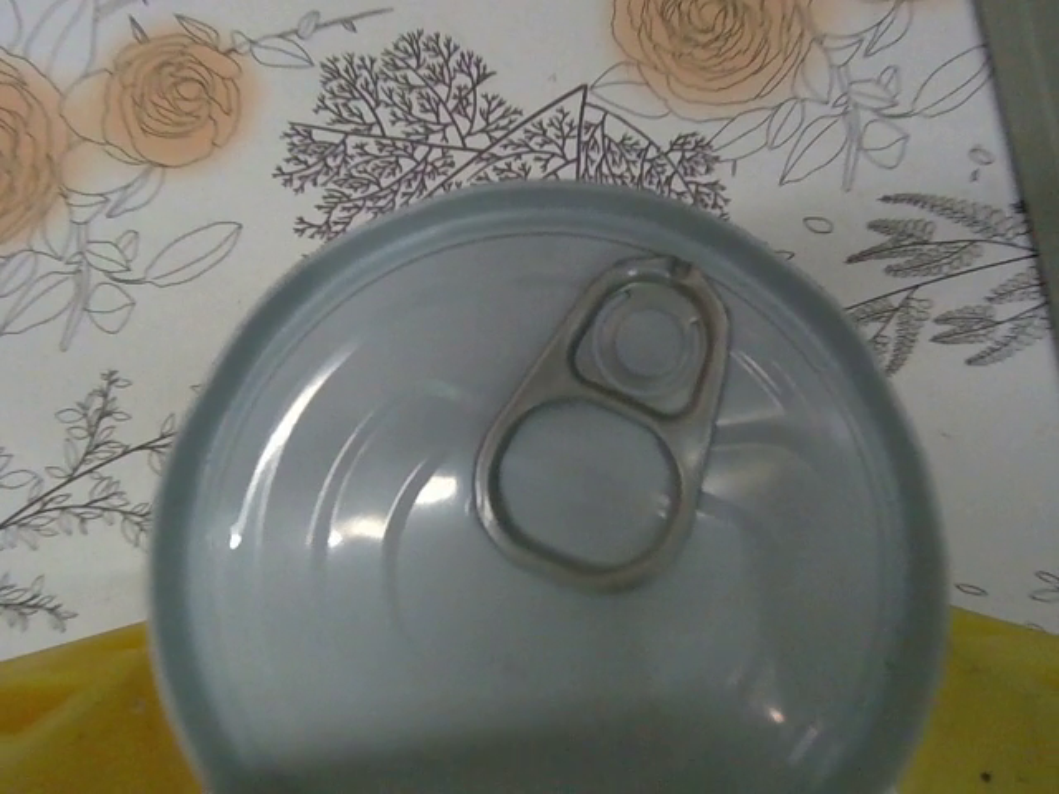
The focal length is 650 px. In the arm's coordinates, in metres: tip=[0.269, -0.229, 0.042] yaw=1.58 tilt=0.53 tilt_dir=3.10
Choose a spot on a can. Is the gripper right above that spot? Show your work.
Can: at (546, 497)
Where the gripper would land: (547, 633)
Gap right in the picture ≈ -0.002 m
Gap up in the picture ≈ 0.022 m
Picture right, in the arm's axes = (cos(yaw), sin(yaw)) = (cos(1.58), sin(1.58)) = (-0.009, 1.000)
Picture up, in the arm's axes = (-sin(yaw), cos(yaw)) = (-1.000, -0.009)
Move = gap right × picture right + gap up × picture up = -0.002 × (-0.009, 1.000) + 0.022 × (-1.000, -0.009) = (-0.022, -0.002) m
Goal = tip + move = (0.269, -0.229) + (-0.022, -0.002) = (0.247, -0.231) m
Distance to move = √((-0.022)² + (-0.002)²) = 0.022 m
Lined up (within 0.02 m)? 0.022 ≥ 0.02, so no
